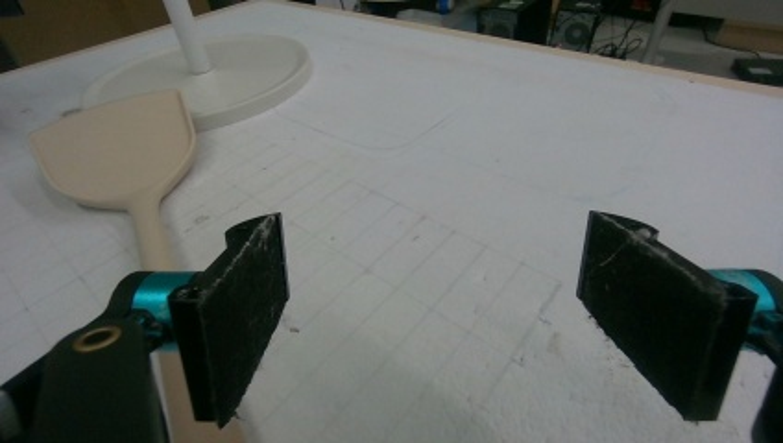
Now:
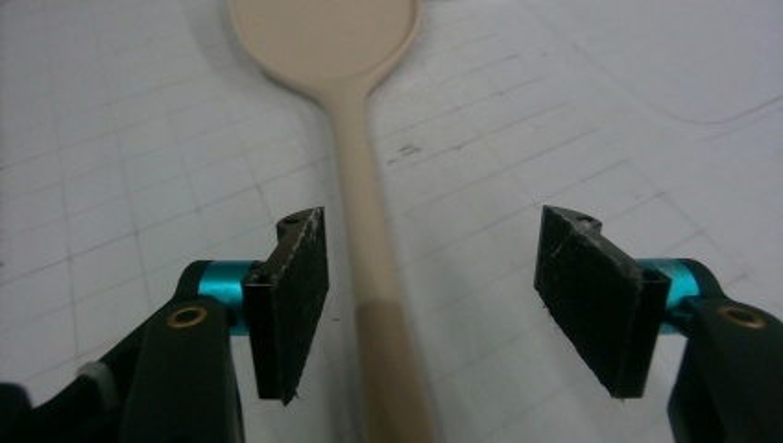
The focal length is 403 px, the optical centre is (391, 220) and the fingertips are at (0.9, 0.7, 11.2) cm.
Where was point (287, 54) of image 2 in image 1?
[97, 188]
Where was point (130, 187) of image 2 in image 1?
out of view
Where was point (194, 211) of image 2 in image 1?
[24, 310]
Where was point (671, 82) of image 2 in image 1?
[375, 130]
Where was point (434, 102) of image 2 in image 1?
[218, 187]
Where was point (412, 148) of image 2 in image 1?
[203, 218]
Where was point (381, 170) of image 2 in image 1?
[179, 238]
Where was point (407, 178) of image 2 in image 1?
[199, 236]
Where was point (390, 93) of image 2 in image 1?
[185, 191]
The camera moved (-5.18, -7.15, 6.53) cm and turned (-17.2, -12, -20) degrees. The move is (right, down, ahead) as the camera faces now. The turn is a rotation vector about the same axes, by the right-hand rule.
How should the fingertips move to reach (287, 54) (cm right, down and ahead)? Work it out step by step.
In image 1: (97, 188)
Lens distortion: small
With the camera's turn undone = (97, 188) rotated by (17.2, 12, 20) degrees = (235, -13)
Parallax in y = -13 - 54 = -67 px
Pixels from centre = -13 - 220 = -233 px
Depth = (focal length · move down - pixels from centre · move ahead) / parallax = (403 · (-7.15) - (-233) · 6.53) / (-67) = (-2881.45 - (-1521.49)) / (-67) = -1359.96 / (-67) = 20.3 cm
Right of the camera = (x - centre x) · depth / focal length = (287 - 391) · 20.3 / 403 = -5.2 cm
Down from the camera = (y - centre y) · depth / focal length = (54 - 220) · 20.3 / 403 = -8.4 cm
Offset = (right, down, depth) - fingertips = (-5.2, -8.4, 20.3) - (0.9, 0.7, 11.2) = (-6.1, -9.1, 9.1) cm
Is that point where the fingertips would close? no
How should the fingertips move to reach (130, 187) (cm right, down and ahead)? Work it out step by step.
In image 1: out of view, so can't triangulate
Depth by eye ≈ 16.5 cm
Right of the camera = (x - centre x) · depth / focal length = (130 - 391) · 16.5 / 403 = -10.7 cm
Down from the camera = (y - centre y) · depth / focal length = (187 - 220) · 16.5 / 403 = -1.4 cm
Offset = (right, down, depth) - fingertips = (-10.7, -1.4, 16.5) - (0.9, 0.7, 11.2) = (-11.6, -2.1, 5.3) cm
Is that point where the fingertips would close? no
